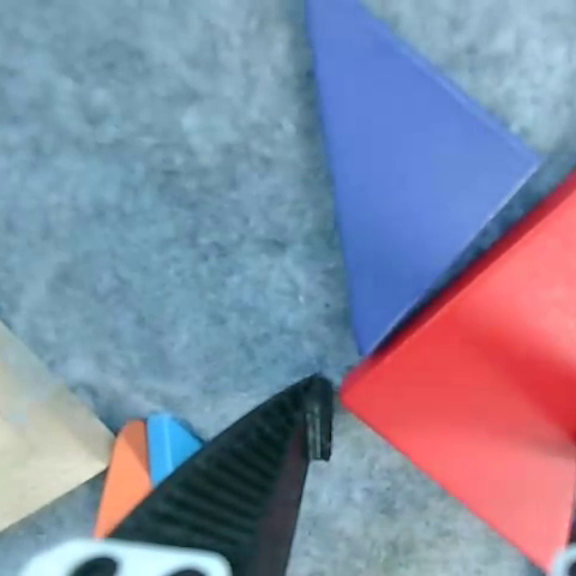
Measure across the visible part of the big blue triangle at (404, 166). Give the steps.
Actual size ≈ 3.2 cm
Endpoints: (332, 178), (530, 147)
Size in pixels = √((530 - 332)² + (178 - 147)²) = 200 px
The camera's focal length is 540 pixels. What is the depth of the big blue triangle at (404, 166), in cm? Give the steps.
Distance from the camera = focal length · actual size / size in pixels = 540 · 3.2 / 200 = 8.6 cm
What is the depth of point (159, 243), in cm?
10.3
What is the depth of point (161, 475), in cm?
11.4
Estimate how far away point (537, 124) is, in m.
0.09
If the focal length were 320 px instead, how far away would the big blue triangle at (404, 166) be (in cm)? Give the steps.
Distance from the camera = focal length · actual size / size in pixels = 320 · 3.2 / 200 = 5.1 cm
